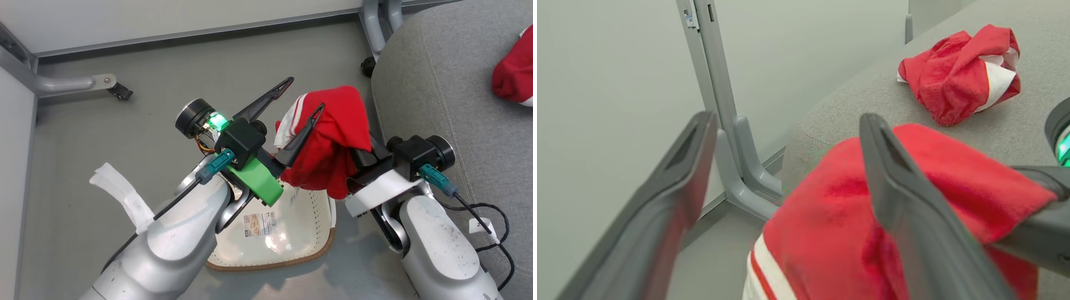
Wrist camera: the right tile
Between the surface at column 799, row 170 and the cloth at column 820, row 262, the one that comes first in depth is the cloth at column 820, row 262.
The actual distance between the surface at column 799, row 170 and the cloth at column 820, row 262 is close to 0.425 m.
Judging by eye, the surface at column 573, row 153 is 0.551 m from the camera.
The photo places the surface at column 815, row 84 at a depth of 1.030 m.
The surface at column 629, row 287 lies at a distance from the surface at column 573, row 153 of about 0.596 m.
